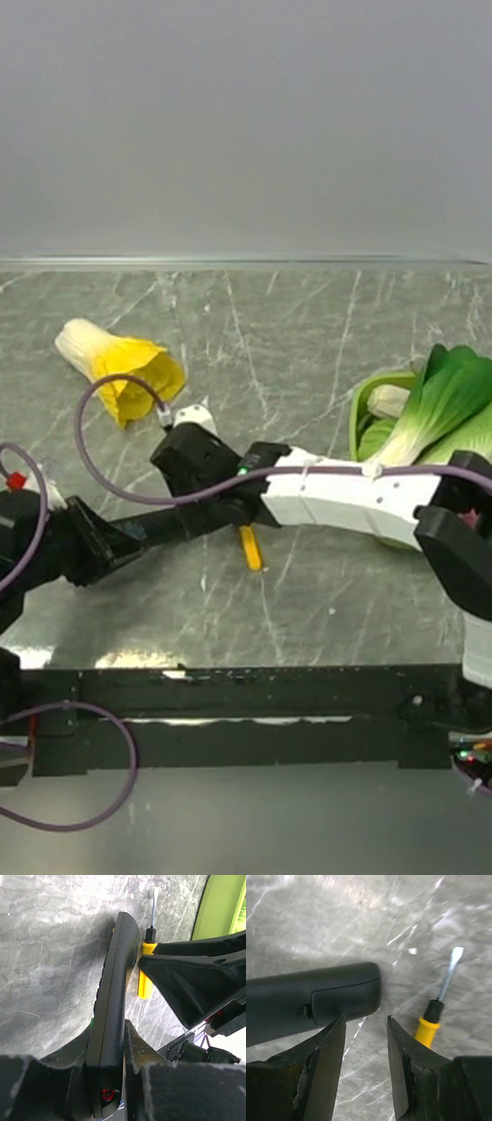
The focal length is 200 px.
Compare the depth of pixel (86, 1020) and the remote control @ (114, 977); which is closer to the camera?
(A) the remote control @ (114, 977) (B) pixel (86, 1020)
A
Looking at this photo, what's the depth of the small red button @ (107, 1095)?
(A) 4.5 cm (B) 18.6 cm (C) 38.1 cm (D) 9.1 cm
D
Pixel (19, 1033) nearer to the lens than pixel (79, 1100)?
(A) No (B) Yes
A
Work out whether pixel (153, 1098) or pixel (37, 961) is the more distant one.
(A) pixel (153, 1098) (B) pixel (37, 961)
B
How far away does pixel (56, 960) sit from the point where this was shot?
(A) 12.1 cm (B) 17.3 cm (C) 24.9 cm
B
What's the depth of pixel (98, 1098) in this frame?
(A) 20.1 cm (B) 13.4 cm (C) 8.9 cm (D) 30.2 cm
C
